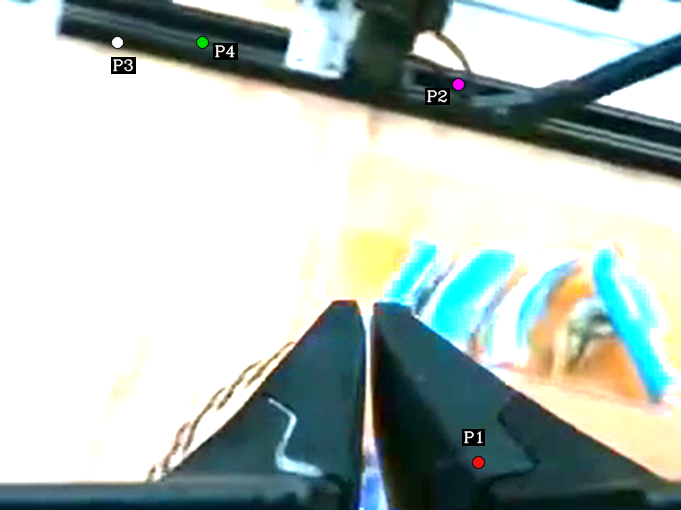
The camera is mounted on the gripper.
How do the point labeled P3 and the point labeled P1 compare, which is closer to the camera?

Going with the point labeled P1.

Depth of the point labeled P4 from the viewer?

It's 62.8 cm away.

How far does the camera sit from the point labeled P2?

67.0 cm.

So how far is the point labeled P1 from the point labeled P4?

Approximately 61.8 cm.

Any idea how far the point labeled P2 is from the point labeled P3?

The distance is about 31.8 cm.

